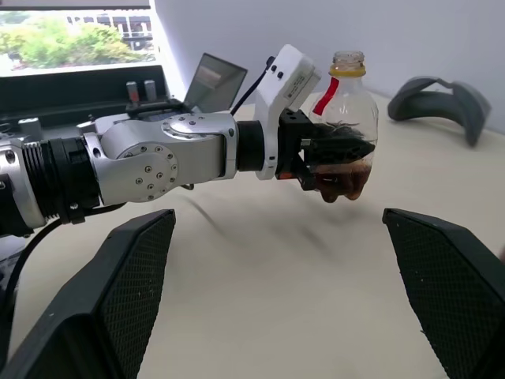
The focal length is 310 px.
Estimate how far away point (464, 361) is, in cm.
6.7
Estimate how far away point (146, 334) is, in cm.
7.6
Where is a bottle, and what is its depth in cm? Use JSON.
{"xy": [346, 108], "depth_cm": 29.6}
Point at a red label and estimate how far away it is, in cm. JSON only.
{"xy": [321, 104], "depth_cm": 30.4}
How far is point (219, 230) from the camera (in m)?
0.355
